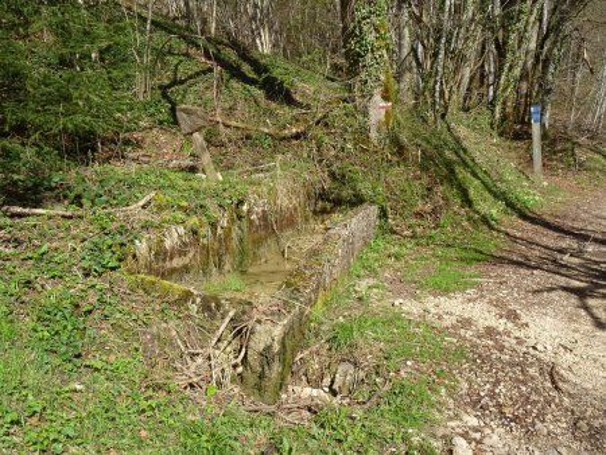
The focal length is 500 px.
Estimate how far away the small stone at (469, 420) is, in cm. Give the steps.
Edge pixels: (461, 419), (479, 422)
True size ≈ 15.8 cm
Apparent size = √((479 − 461)² + (422 − 419)²) = 18 px
Depth = focal length × true size ÷ apparent size = 500 × 15.8 ÷ 18 = 438.9 cm
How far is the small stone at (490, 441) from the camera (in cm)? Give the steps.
Edge pixels: (482, 441), (501, 441)
True size ≈ 16.0 cm
Apparent size = 501 − 482 = 19 px
Depth = focal length × true size ÷ apparent size = 500 × 16.0 ÷ 19 = 421.1 cm
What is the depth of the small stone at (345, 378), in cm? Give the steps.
Edge pixels: (347, 361), (337, 396)
True size ≈ 35.4 cm
Apparent size = √((347 − 337)² + (396 − 361)²) = 36 px
Depth = focal length × true size ÷ apparent size = 500 × 35.4 ÷ 36 = 491.7 cm
